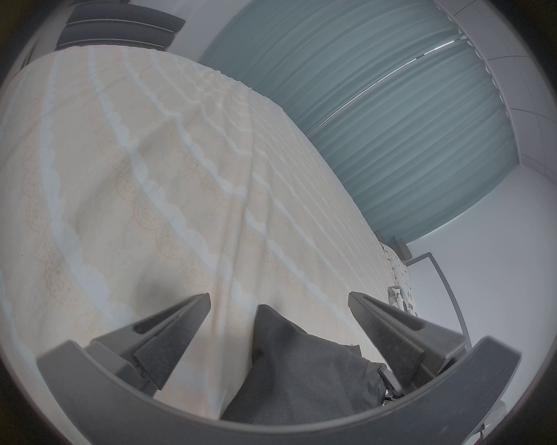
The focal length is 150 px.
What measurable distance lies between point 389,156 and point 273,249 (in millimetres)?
1588

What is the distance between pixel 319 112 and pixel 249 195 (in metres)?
1.45

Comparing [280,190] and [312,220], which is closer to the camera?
[280,190]

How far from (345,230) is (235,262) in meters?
0.43

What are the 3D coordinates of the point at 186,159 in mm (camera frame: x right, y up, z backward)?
(-98, 68, -139)

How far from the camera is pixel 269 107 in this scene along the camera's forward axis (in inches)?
26.82

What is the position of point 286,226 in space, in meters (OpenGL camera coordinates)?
(0.013, -0.006, -0.222)

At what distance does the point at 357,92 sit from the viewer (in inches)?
37.91

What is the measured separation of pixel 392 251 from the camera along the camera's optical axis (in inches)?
46.33

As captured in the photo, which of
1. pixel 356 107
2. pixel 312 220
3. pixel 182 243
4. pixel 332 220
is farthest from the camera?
pixel 356 107

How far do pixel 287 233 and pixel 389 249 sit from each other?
1456 millimetres

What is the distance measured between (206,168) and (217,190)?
3.2 centimetres

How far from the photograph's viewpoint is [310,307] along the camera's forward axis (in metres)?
0.17

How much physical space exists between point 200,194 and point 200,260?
6.6 cm

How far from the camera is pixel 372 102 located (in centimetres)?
96.5

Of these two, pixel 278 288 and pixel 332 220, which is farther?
pixel 332 220

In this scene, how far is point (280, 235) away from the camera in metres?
0.20

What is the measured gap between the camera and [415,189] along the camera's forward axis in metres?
1.20

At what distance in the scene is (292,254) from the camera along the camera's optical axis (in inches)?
7.88

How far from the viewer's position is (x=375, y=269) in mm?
590

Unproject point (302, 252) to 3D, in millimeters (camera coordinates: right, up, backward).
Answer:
(36, -44, -220)

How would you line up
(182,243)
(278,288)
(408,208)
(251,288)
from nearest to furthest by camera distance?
(182,243) < (251,288) < (278,288) < (408,208)

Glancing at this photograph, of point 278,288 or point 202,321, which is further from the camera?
point 278,288
